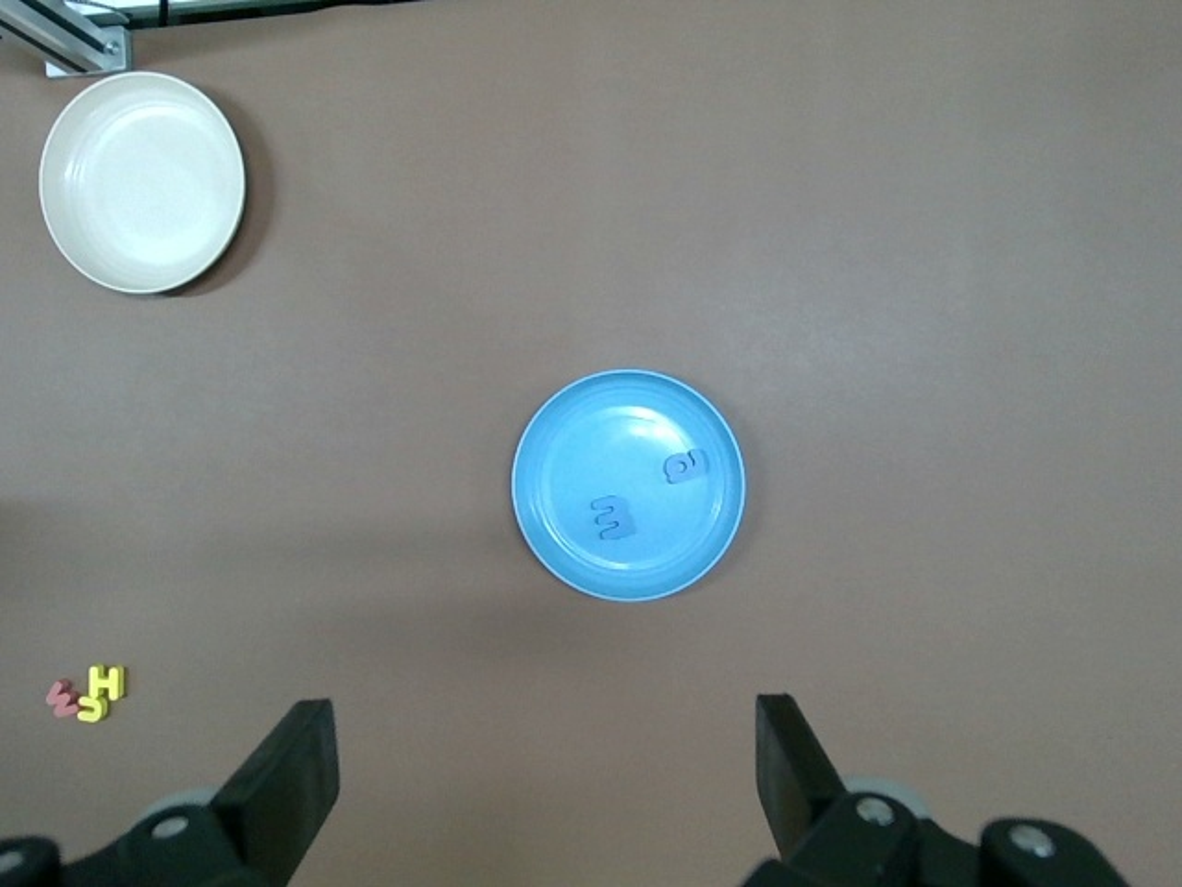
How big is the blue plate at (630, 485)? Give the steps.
Real span ≈ 19.8 cm
Edges: (512, 485), (745, 485)
Span in the image = 745 - 512 = 233 px
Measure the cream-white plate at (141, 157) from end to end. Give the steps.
Real span ≈ 19.9 cm
Edges: (142, 72), (142, 292)
Span in the image = 292 - 72 = 220 px
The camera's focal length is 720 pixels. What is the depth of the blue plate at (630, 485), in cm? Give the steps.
Distance = focal length × real span / span in the image = 720 × 19.8 / 233 = 61.2 cm
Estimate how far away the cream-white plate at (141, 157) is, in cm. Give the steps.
Distance = focal length × real span / span in the image = 720 × 19.9 / 220 = 65.1 cm
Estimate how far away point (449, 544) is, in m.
0.65
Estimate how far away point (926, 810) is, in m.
0.61
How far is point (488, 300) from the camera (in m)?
0.64
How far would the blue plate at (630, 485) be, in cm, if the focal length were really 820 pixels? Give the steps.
Distance = focal length × real span / span in the image = 820 × 19.8 / 233 = 69.7 cm
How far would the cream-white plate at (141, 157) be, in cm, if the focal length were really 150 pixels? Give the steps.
Distance = focal length × real span / span in the image = 150 × 19.9 / 220 = 13.6 cm
